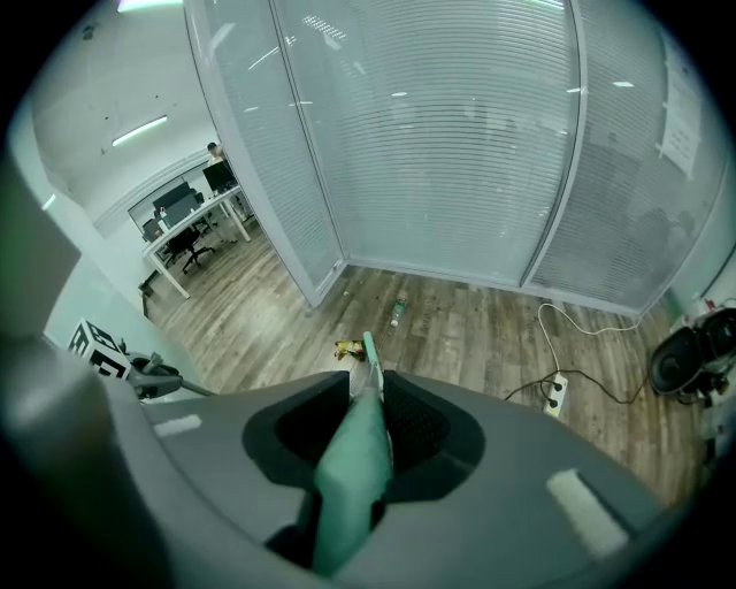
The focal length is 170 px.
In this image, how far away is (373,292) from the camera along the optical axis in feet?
3.72

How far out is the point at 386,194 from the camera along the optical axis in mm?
879

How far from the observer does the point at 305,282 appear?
3.278ft

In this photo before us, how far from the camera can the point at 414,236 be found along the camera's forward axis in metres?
1.00

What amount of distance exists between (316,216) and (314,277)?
395 mm

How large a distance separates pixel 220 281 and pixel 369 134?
2.08 metres

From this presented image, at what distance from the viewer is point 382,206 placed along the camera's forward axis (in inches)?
37.09

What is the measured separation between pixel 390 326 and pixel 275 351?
2.290ft

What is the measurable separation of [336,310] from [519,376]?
41.48 inches

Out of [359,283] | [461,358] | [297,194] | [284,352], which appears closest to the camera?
[461,358]

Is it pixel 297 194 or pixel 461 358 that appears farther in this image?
pixel 297 194

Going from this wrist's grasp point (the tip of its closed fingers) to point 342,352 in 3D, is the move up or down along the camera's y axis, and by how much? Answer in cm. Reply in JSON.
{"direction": "down", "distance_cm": 27.6}

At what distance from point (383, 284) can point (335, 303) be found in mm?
344

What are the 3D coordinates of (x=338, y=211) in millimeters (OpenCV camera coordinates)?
(-174, -510, 1083)

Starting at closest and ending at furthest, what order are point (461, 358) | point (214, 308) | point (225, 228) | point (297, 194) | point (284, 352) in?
1. point (461, 358)
2. point (297, 194)
3. point (284, 352)
4. point (214, 308)
5. point (225, 228)

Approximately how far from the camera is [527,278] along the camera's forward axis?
810 millimetres

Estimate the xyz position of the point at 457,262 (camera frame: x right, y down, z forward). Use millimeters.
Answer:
(572, -161, 1006)

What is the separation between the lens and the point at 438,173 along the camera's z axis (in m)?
0.69

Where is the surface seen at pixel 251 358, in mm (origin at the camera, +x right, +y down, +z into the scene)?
(-711, 436, 935)

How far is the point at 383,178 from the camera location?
81.7 centimetres

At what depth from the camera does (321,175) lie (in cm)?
91.0

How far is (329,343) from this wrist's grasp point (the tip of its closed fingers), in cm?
88.1

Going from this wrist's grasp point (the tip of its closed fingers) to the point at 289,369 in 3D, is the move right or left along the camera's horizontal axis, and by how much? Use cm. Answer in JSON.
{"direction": "left", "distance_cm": 40.4}

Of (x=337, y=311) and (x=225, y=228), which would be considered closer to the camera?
(x=337, y=311)

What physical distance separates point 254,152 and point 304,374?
42.00 inches

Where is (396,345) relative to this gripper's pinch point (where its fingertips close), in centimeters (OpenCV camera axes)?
(16.4, 23.7, 74.6)
